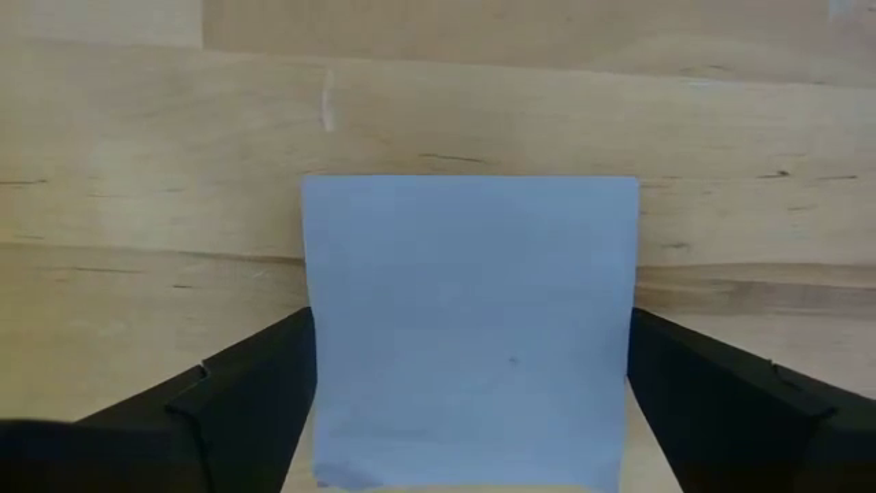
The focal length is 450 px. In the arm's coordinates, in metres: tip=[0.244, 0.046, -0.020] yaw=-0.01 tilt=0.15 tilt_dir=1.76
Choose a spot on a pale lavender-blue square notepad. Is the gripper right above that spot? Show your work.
Pale lavender-blue square notepad: pixel (468, 329)
Spot straight below the gripper: (478, 324)
Offset right in the picture ≈ -0.003 m
Offset up in the picture ≈ 0.001 m
Picture right, in the arm's axes = (cos(yaw), sin(yaw)) = (cos(-0.01), sin(-0.01)) = (1.000, -0.010)
Picture up, in the arm's axes = (-sin(yaw), cos(yaw)) = (0.010, 1.000)
Move = offset right × picture right + offset up × picture up = -0.003 × (1.000, -0.010) + 0.001 × (0.010, 1.000) = (-0.003, 0.001) m
Goal = tip + move = (0.244, 0.046) + (-0.003, 0.001) = (0.241, 0.047) m
Length of the move = √((-0.003)² + 0.001²) = 0.003 m
Lined up (within 0.02 m)? 0.003 < 0.02, so yes
